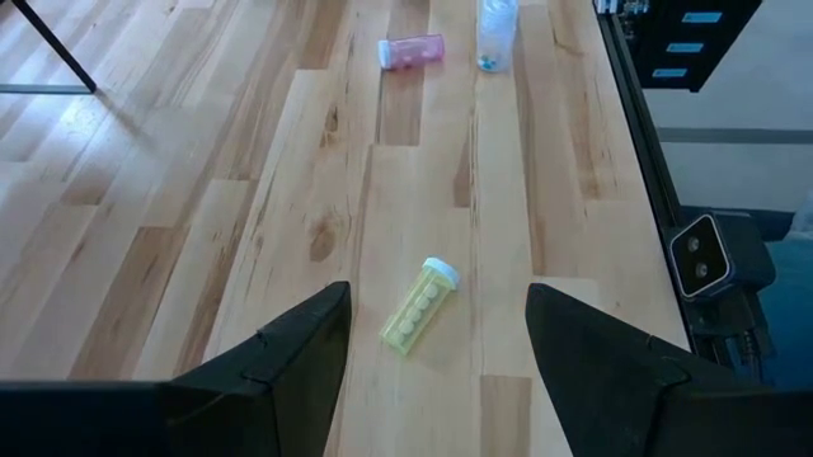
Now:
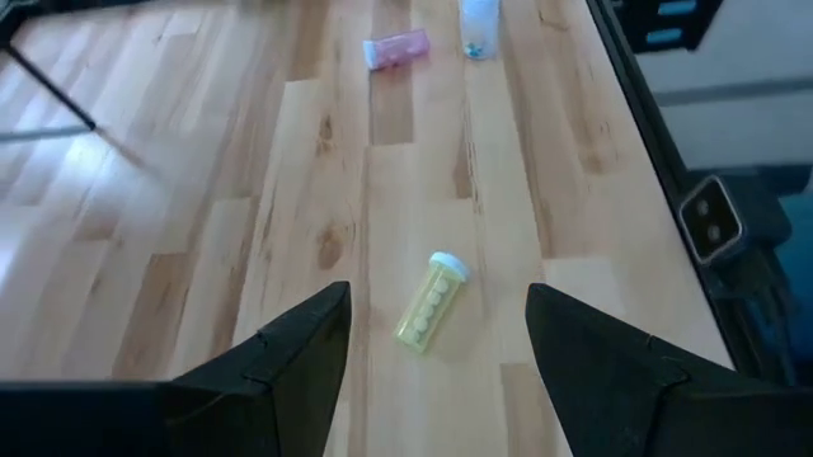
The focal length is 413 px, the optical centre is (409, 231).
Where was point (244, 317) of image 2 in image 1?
[229, 299]
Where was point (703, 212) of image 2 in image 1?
[693, 248]
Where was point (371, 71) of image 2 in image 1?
[383, 70]
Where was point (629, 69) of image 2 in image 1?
[636, 102]
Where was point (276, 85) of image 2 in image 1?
[286, 71]
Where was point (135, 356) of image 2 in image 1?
[111, 326]
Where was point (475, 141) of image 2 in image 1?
[479, 152]
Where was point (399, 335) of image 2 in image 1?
[384, 336]
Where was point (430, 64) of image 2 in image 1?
[442, 70]
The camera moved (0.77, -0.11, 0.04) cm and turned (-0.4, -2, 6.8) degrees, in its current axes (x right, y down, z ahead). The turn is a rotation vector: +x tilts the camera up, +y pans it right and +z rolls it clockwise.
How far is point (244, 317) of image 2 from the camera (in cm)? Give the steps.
Same point in image 1: (229, 299)
Lens distortion: small
With the camera's turn undone = (229, 299) rotated by (0.4, 2, -6.8) degrees = (255, 315)
Shift in x = 255 - 244 = 11 px
Pixels from centre = 255 - 409 = -154 px
Depth = (focal length · move right - pixels from centre · move ahead) / shift = (413 · 0.77 - (-154) · 0.04) / 11 = (318.01 - (-6.16)) / 11 = 324.17 / 11 = 29.5 cm
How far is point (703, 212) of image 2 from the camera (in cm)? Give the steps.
Same point in image 1: (693, 248)
Lens distortion: small
With the camera's turn undone = (693, 248) rotated by (0.4, 2, -6.8) degrees = (715, 210)
Shift in x = 715 - 703 = 12 px
Pixels from centre = 715 - 409 = 306 px
Depth = (focal length · move right - pixels from centre · move ahead) / shift = (413 · 0.77 - 306 · 0.04) / 12 = (318.01 - 12.24) / 12 = 305.77 / 12 = 25.5 cm
